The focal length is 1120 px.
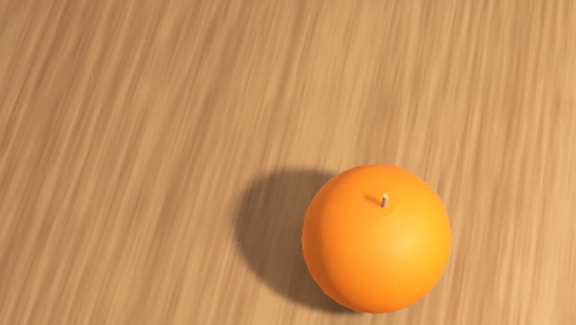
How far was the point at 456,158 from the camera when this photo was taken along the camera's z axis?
0.628 meters

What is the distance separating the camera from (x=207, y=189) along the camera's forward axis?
2.013ft

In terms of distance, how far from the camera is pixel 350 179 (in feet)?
1.793

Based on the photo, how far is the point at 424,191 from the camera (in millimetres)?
546

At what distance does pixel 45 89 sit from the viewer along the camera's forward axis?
64.3 centimetres

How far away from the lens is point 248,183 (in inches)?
24.26

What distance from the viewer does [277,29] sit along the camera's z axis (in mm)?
669
